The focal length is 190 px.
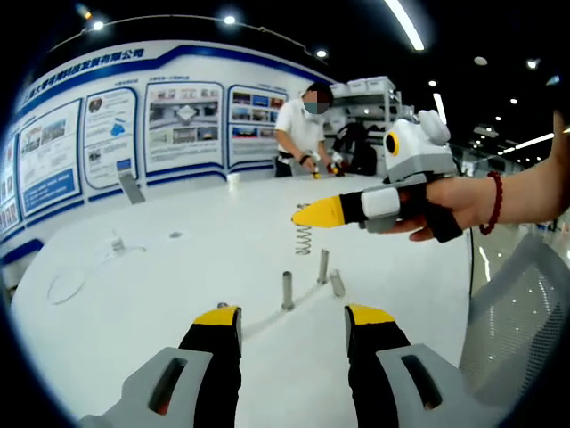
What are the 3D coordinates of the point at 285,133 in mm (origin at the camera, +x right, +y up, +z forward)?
(-30, 641, 1319)

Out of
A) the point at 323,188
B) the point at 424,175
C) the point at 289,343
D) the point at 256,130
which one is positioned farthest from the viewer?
the point at 256,130

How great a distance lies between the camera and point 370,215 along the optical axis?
0.481 feet

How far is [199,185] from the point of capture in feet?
6.733

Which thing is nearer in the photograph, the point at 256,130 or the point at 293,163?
the point at 293,163

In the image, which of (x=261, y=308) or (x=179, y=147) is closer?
(x=261, y=308)

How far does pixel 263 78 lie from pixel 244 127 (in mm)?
815

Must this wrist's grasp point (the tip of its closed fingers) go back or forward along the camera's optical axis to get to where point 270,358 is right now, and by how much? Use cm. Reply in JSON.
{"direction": "forward", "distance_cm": 4.5}

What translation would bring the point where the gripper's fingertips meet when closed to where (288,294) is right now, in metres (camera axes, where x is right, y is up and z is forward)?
(-0.005, -0.035, 0.105)

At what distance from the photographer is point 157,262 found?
0.313 metres

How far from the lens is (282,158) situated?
155.8 centimetres

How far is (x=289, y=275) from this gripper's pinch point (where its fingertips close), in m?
0.098

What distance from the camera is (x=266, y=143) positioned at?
98.51 inches

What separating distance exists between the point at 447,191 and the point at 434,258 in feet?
0.922

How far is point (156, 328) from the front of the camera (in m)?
0.170

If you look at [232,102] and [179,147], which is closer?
[179,147]

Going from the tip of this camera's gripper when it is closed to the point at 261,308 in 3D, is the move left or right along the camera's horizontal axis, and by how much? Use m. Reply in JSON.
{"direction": "left", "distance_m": 0.041}

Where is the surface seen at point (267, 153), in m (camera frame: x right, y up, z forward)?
(-0.311, 0.924, 2.572)

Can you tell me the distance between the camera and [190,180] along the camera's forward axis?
1955 mm

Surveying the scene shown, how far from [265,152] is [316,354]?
2644 mm

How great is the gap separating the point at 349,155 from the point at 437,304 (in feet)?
8.768

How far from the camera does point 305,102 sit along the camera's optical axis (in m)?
1.283

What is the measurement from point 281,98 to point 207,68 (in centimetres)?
121.6

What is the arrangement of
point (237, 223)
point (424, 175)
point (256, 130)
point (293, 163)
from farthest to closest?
point (256, 130), point (293, 163), point (237, 223), point (424, 175)

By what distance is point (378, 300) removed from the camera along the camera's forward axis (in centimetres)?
23.7

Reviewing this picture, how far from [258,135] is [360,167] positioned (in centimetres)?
144.7

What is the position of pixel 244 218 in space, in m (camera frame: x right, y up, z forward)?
(-0.137, 0.002, 0.563)
